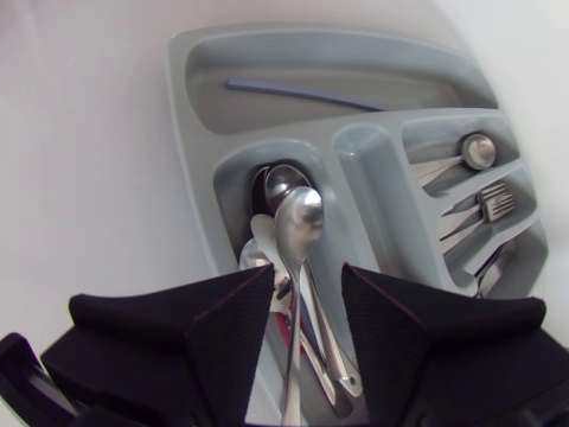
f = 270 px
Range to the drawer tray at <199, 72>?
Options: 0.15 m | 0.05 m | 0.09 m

0.15 m

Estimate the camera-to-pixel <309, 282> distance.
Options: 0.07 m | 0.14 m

0.14 m

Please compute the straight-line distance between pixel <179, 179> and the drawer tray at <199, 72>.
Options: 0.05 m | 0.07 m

0.07 m

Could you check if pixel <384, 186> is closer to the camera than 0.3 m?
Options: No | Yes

Yes

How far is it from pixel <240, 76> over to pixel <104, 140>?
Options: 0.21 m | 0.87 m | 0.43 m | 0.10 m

0.10 m

